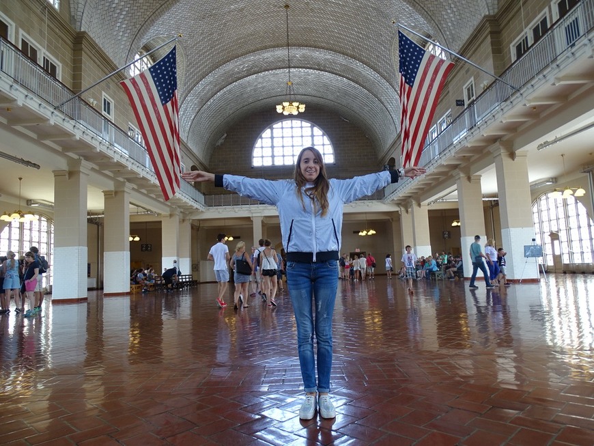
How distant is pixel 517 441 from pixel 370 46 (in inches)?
881

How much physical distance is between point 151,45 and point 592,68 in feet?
62.5

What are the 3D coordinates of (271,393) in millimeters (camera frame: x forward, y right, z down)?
(2834, -181, 1209)

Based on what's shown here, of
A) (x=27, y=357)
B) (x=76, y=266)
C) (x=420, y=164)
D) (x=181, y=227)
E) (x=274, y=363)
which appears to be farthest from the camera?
(x=181, y=227)

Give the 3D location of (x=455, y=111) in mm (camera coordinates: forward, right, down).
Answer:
(17625, 6961, -4901)

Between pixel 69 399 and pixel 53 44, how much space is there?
13879 mm

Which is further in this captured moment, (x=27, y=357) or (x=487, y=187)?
(x=487, y=187)

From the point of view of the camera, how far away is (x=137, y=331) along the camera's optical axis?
606cm

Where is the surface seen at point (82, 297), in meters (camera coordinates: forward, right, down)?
(13.59, -7.27, 2.53)

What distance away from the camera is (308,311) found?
2.55 m

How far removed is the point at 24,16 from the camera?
11.6 meters

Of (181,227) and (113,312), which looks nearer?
(113,312)

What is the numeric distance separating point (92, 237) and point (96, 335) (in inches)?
947

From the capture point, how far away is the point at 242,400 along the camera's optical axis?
2703 millimetres

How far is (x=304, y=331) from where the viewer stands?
8.27ft

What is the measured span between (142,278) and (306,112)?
19.3m

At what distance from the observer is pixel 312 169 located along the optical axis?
2596 millimetres

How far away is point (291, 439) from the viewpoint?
81.6 inches

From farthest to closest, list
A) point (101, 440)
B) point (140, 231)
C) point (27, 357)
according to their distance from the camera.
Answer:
point (140, 231) > point (27, 357) > point (101, 440)

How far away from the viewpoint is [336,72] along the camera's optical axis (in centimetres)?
2627

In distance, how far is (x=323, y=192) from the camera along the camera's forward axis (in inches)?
101

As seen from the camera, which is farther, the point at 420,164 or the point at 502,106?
the point at 420,164

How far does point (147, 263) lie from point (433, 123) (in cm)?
2409
